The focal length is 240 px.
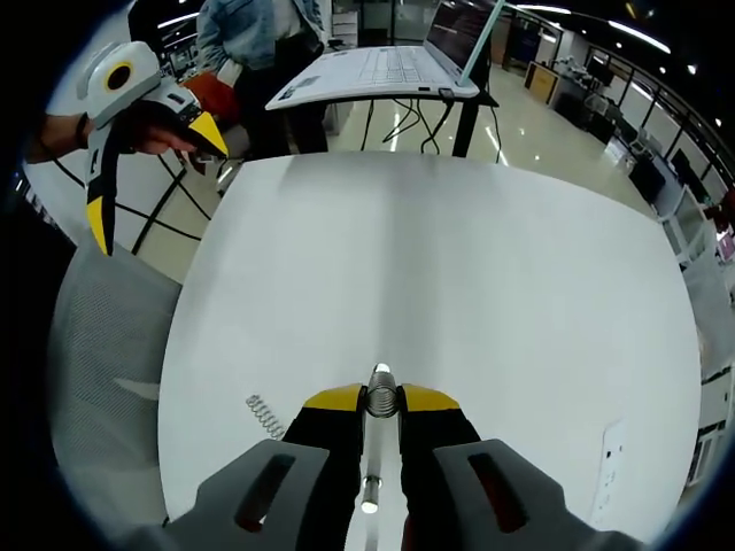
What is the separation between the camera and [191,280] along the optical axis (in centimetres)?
25.8

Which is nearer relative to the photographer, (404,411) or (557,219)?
(404,411)

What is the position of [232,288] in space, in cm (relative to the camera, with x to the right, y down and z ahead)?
(-17.1, 0.9, 25.2)

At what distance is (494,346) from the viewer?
0.221m

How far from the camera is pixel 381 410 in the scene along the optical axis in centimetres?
10.5

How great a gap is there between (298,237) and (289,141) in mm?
1027

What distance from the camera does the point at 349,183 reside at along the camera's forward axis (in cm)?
33.0

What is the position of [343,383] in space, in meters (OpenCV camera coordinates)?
(-0.030, 0.094, 0.207)

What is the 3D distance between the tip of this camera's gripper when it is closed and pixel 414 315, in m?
0.120

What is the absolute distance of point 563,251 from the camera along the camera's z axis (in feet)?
0.908

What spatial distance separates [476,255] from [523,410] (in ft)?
0.602

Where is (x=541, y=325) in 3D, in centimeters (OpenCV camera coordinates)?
(18.7, 5.1, 22.8)

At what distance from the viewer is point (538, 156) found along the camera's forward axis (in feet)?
5.784

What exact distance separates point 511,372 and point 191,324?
0.365 meters

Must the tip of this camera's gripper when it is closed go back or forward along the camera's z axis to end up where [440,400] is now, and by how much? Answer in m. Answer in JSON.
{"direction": "back", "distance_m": 0.037}

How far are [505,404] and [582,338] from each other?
14.3 centimetres

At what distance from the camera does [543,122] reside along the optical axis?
2262 mm

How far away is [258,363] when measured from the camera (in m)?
0.213

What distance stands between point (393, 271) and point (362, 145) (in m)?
1.785

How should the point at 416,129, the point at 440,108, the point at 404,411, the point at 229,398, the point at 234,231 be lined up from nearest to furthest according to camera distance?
the point at 404,411 < the point at 229,398 < the point at 234,231 < the point at 416,129 < the point at 440,108

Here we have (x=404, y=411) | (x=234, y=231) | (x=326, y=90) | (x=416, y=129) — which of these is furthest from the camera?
(x=416, y=129)

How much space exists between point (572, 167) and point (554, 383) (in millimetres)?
2785

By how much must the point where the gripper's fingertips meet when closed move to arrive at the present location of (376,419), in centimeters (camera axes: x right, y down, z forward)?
(-0.5, 6.2, 6.6)

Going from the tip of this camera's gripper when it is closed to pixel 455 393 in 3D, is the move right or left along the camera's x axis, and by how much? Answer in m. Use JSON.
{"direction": "right", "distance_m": 0.068}

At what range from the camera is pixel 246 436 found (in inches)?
6.95

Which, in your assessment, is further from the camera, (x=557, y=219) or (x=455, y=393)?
(x=557, y=219)

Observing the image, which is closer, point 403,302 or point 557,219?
point 403,302
